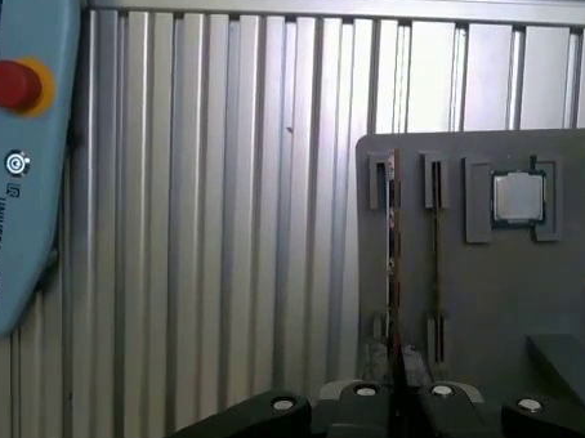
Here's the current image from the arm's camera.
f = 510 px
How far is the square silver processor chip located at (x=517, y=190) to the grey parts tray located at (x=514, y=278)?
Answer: 0.063 m
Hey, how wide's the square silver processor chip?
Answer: 0.032 m
